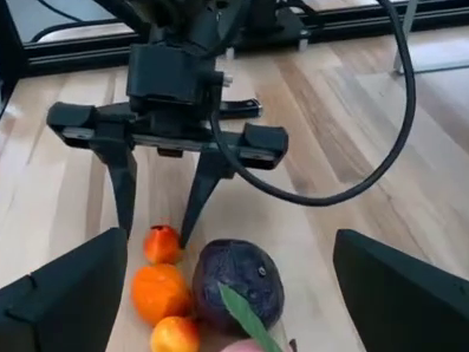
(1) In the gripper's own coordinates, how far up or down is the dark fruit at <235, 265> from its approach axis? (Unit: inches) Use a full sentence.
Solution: In the gripper's frame, the vertical correction needed to align with the dark fruit at <235, 265> is 2.9 in down.
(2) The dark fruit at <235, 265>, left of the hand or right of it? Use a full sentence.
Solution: The dark fruit at <235, 265> lies to the gripper's right.
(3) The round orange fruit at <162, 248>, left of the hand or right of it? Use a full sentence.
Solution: The round orange fruit at <162, 248> lies to the gripper's left.
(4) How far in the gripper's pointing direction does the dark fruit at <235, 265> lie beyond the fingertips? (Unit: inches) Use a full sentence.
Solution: The gripper's remaining advance to be level with the dark fruit at <235, 265> is 4.1 in.
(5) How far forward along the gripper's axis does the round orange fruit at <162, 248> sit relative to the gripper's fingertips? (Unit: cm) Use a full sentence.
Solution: The fingertips would come level with the round orange fruit at <162, 248> after a forward move of 15.7 cm.
